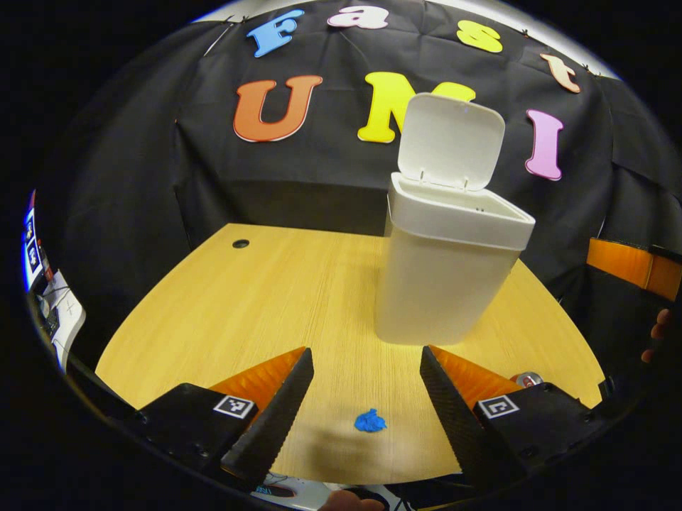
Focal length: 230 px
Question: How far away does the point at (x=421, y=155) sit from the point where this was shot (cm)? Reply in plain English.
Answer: From the lens, the point at (x=421, y=155) is about 31 cm away.

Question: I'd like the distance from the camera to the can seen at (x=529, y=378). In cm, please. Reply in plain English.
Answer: In this image, the depth of the can seen at (x=529, y=378) is roughly 19 cm.

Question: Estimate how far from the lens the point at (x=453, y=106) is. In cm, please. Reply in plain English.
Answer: By my estimate, the point at (x=453, y=106) is 24 cm from the camera.

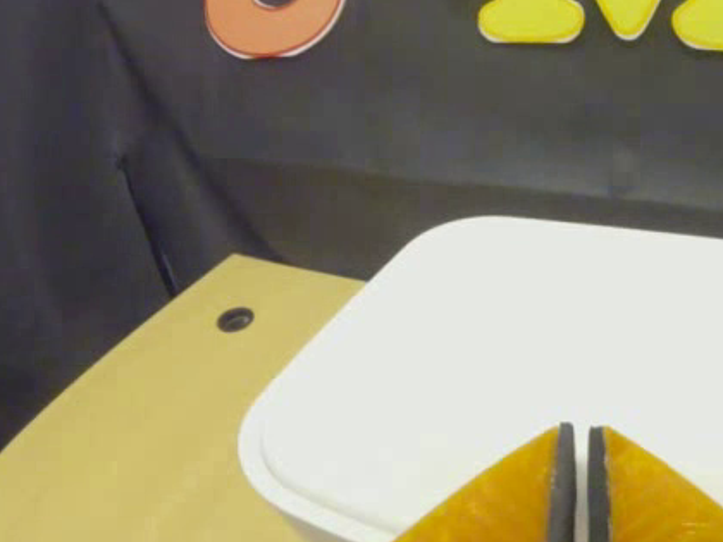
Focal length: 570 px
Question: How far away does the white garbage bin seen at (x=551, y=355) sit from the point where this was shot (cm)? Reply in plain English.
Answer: From the lens, the white garbage bin seen at (x=551, y=355) is about 21 cm away.

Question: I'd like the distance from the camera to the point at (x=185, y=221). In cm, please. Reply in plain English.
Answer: In this image, the depth of the point at (x=185, y=221) is roughly 98 cm.

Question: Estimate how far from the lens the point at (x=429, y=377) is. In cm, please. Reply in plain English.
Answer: By my estimate, the point at (x=429, y=377) is 21 cm from the camera.

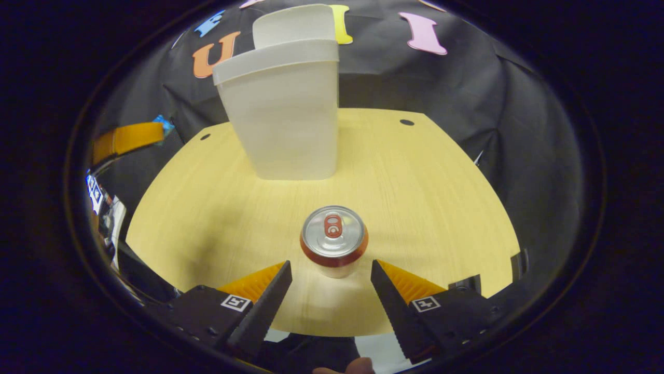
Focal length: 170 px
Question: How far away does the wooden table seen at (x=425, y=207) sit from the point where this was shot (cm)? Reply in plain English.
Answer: From the lens, the wooden table seen at (x=425, y=207) is about 26 cm away.

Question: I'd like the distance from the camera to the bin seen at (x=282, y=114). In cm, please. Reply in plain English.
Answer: In this image, the depth of the bin seen at (x=282, y=114) is roughly 21 cm.

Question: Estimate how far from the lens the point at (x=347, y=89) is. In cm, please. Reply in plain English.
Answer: By my estimate, the point at (x=347, y=89) is 52 cm from the camera.

